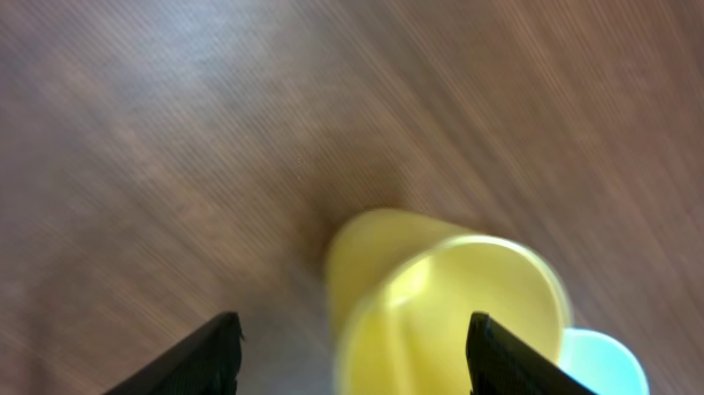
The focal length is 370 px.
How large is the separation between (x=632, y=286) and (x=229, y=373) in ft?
0.836

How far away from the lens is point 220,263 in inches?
6.89

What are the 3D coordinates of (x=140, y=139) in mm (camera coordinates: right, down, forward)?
(-89, -25, 158)

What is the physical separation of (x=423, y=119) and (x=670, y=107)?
0.155 m

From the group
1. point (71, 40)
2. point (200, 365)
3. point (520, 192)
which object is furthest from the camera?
point (520, 192)

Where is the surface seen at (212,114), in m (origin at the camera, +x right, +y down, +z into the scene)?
(-0.061, -0.036, 0.162)

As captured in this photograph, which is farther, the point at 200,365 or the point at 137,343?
the point at 137,343

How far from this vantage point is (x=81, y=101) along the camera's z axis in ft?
0.495

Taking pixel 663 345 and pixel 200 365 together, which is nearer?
pixel 200 365

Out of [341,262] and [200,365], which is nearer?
[200,365]

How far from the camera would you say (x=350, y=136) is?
17.7 centimetres

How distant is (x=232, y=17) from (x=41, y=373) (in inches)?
7.05

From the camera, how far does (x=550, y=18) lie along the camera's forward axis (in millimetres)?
188

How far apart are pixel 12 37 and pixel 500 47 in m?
0.208

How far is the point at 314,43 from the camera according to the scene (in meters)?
0.166

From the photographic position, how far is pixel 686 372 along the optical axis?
26.0cm

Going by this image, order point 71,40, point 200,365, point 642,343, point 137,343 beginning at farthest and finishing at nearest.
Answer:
point 642,343, point 137,343, point 71,40, point 200,365

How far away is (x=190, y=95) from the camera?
159 millimetres

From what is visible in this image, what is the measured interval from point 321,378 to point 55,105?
0.576 feet

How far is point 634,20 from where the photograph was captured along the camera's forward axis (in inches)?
7.81

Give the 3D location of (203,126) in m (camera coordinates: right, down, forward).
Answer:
(-0.065, -0.031, 0.162)

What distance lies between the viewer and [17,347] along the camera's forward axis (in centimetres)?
16.3

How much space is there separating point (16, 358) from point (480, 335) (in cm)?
19.7
